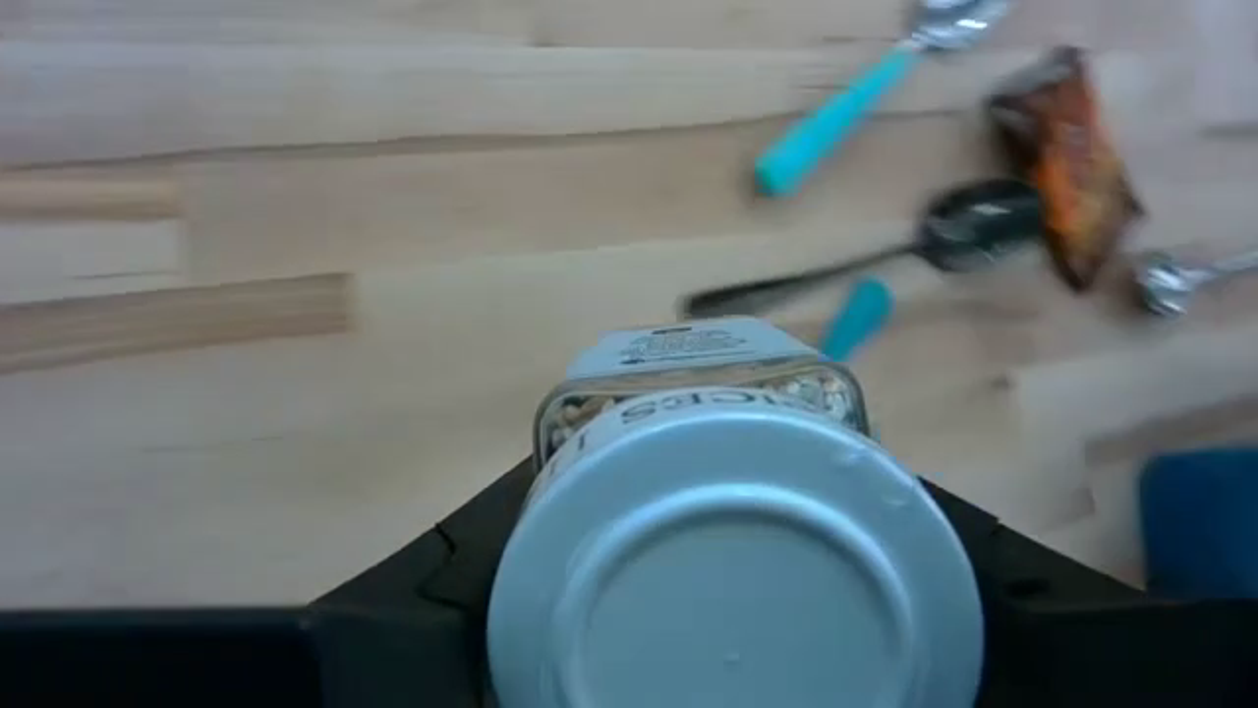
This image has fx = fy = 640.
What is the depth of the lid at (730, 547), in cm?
6.2
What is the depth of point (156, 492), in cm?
21.6
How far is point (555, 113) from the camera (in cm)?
26.8
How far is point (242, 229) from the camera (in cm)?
22.8
